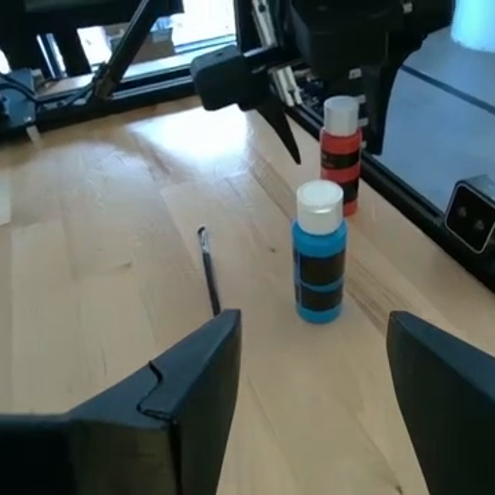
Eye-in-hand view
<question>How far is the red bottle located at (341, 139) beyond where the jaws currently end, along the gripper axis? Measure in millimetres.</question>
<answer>265 mm</answer>
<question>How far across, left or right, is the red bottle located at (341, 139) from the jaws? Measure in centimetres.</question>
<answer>4 cm to the right</answer>
